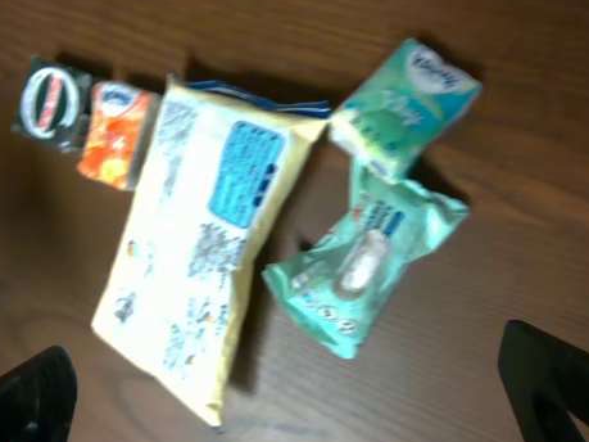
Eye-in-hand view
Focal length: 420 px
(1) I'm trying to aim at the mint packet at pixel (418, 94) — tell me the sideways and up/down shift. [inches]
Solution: 3.1 right, 1.5 up
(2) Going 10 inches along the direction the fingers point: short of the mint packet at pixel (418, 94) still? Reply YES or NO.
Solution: NO
